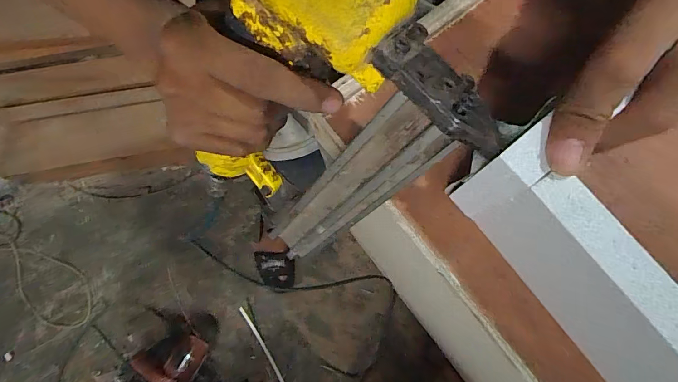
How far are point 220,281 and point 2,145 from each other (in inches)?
36.69

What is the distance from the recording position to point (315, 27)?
0.503 feet

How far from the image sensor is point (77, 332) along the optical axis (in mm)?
1119

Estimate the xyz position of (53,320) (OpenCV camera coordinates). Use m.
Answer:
(-0.905, 0.410, 1.119)

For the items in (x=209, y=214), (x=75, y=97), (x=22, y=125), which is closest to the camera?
(x=209, y=214)

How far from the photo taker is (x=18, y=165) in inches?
46.65

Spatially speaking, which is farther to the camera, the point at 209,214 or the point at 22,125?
the point at 22,125

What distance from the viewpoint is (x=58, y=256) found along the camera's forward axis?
1173mm

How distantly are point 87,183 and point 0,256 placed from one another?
0.435 m

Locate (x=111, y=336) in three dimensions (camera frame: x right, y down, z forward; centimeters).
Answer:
(-72.0, 46.1, 112.1)

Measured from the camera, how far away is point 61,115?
1.359 metres

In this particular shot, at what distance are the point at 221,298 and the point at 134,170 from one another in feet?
1.847

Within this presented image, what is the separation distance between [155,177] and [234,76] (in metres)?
1.216

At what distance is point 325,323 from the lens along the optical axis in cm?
111.0

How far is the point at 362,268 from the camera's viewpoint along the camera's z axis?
1123 millimetres

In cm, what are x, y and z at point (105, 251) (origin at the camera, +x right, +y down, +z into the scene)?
(-80.2, 20.9, 122.4)

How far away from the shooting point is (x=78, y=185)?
1232 millimetres

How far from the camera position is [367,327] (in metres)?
1.101

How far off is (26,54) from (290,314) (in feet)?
4.871

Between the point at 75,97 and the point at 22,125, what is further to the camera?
the point at 75,97

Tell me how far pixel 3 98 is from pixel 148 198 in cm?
72.1

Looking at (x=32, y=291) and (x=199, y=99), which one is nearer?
(x=199, y=99)

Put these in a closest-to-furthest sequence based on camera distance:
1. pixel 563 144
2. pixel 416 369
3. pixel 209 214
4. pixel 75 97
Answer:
pixel 563 144 → pixel 416 369 → pixel 209 214 → pixel 75 97
